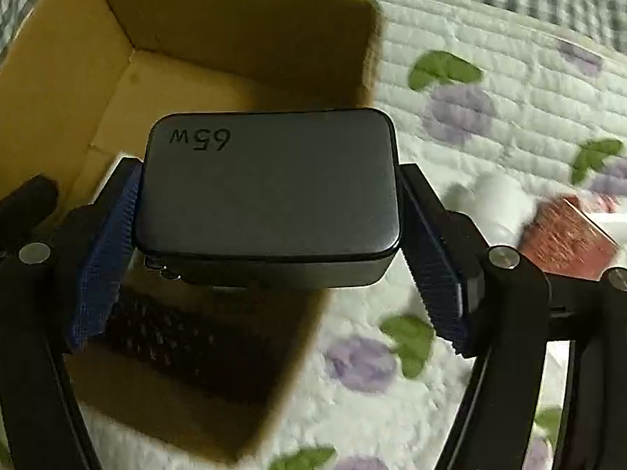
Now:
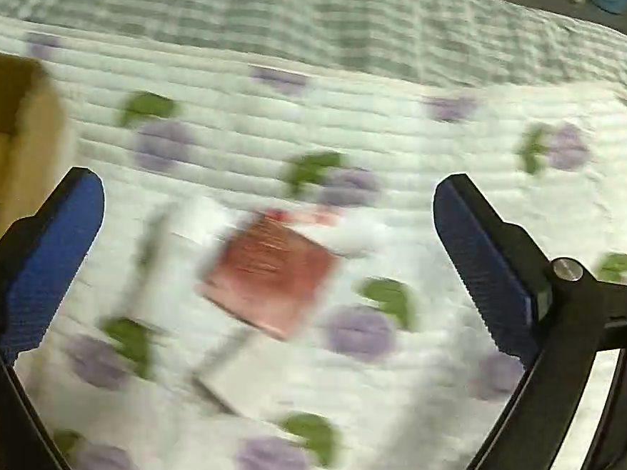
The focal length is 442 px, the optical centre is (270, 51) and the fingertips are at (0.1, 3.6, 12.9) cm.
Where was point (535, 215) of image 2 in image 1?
out of view
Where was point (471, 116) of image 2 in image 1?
out of view
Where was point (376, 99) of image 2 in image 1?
out of view
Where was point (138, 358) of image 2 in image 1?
[417, 358]
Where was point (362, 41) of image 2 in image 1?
out of view
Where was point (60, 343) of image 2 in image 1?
[324, 344]
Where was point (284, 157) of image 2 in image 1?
[576, 140]
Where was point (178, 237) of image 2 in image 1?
[488, 221]
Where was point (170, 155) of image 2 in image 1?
[465, 125]
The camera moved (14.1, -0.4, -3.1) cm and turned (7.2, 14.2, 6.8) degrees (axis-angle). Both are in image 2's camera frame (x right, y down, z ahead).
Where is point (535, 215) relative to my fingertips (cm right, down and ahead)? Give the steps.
In image 1: out of view, so can't triangulate
Depth ≈ 27.1 cm
Right of the camera ≈ 19.8 cm
Down from the camera ≈ 12.3 cm
Offset = (right, down, depth) - fingertips = (19.8, 12.3, 27.1) - (0.1, 3.6, 12.9) = (19.7, 8.7, 14.2) cm
Between the fingers? no
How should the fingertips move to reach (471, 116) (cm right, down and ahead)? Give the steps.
In image 1: out of view, so can't triangulate
Depth ≈ 32.4 cm
Right of the camera ≈ 16.0 cm
Down from the camera ≈ 5.2 cm
Offset = (right, down, depth) - fingertips = (16.0, 5.2, 32.4) - (0.1, 3.6, 12.9) = (15.9, 1.6, 19.5) cm
Between the fingers? no
